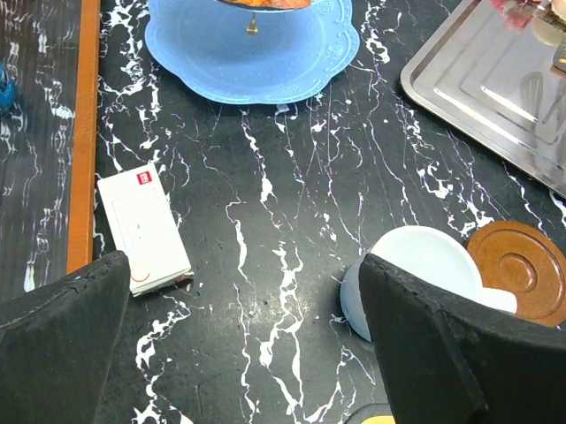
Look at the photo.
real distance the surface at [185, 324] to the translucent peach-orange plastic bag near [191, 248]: Not in view.
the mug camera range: 30.4 centimeters.
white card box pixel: [142, 228]
